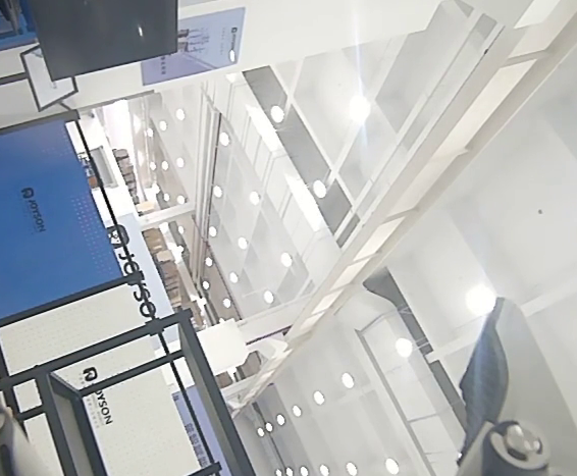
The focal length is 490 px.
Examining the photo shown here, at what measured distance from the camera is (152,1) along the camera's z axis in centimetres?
274.2

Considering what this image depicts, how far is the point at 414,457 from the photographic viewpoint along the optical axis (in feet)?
19.390

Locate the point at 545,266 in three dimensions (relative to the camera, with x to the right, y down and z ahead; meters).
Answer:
(2.561, 0.286, 4.963)

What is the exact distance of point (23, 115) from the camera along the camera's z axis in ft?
11.936

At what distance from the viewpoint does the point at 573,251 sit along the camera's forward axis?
476.6 centimetres

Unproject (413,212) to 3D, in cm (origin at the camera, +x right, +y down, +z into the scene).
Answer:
(140.8, -28.1, 566.4)

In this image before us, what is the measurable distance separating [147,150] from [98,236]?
95.11 inches

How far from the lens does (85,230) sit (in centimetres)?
346.0

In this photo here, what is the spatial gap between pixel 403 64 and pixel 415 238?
1950 mm

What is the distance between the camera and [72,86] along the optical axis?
10.425ft

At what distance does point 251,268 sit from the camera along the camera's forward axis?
6.459 metres

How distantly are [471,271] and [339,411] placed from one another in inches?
100.90

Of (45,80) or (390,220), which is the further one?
(390,220)

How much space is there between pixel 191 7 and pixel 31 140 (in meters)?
1.574

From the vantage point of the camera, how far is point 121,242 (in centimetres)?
349.8

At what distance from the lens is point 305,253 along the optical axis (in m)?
6.148

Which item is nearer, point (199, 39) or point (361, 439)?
point (199, 39)

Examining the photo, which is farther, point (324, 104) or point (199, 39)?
point (324, 104)

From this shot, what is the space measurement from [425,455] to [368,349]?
1.446m

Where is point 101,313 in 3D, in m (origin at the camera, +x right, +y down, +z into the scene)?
(-1.283, 0.514, 3.237)

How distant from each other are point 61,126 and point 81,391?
3.076 meters
